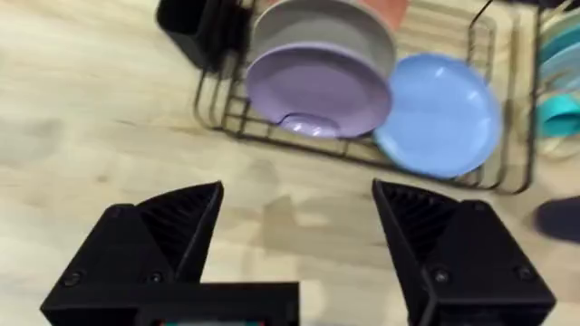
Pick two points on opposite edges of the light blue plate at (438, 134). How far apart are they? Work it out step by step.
Real size ~ 16.5 cm
Edge pixels: (425, 173), (458, 61)
Size in pixels = sqrt((458 - 425)**2 + (173 - 61)**2) = 117 px
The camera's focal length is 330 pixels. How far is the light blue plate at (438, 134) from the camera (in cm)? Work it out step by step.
Depth = focal length * real size / size in pixels = 330 * 16.5 / 117 = 46.5 cm
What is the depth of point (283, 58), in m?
0.36
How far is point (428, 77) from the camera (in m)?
0.47
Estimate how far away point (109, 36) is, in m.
0.49
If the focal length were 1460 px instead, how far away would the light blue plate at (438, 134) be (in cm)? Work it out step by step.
Depth = focal length * real size / size in pixels = 1460 * 16.5 / 117 = 205.9 cm
